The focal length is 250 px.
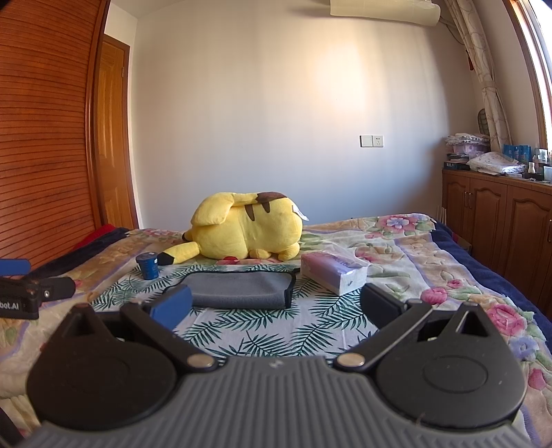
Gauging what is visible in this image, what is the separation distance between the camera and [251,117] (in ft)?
5.533

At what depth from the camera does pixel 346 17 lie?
1404 millimetres

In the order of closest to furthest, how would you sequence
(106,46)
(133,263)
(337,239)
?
(133,263), (337,239), (106,46)

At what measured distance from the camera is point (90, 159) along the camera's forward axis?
33.88 inches

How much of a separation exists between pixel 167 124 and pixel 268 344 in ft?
6.152

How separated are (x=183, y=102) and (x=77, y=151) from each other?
3.634 ft

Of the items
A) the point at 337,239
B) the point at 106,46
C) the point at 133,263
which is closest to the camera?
the point at 133,263

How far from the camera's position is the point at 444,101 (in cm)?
146.3

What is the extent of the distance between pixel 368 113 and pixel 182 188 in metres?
1.488

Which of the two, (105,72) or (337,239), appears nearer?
(337,239)

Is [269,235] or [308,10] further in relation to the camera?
[308,10]

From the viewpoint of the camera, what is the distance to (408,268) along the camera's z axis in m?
0.647

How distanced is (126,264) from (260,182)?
1.196 meters

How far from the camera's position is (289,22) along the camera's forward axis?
146.9 centimetres

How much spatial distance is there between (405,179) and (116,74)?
2407mm

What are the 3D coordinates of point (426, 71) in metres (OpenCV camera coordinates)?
(1.126, -1.172, 1.429)

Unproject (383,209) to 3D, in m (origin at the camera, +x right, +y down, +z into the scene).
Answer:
(0.764, -0.116, 1.737)

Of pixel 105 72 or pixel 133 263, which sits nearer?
pixel 133 263

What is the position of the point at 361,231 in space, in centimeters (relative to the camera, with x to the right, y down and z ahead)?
(33.4, 2.4, 99.4)

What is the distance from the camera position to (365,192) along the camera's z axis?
1.727 m

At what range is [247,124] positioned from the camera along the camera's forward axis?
66.95 inches

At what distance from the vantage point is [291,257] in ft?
2.688

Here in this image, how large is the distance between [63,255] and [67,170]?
1.106 feet
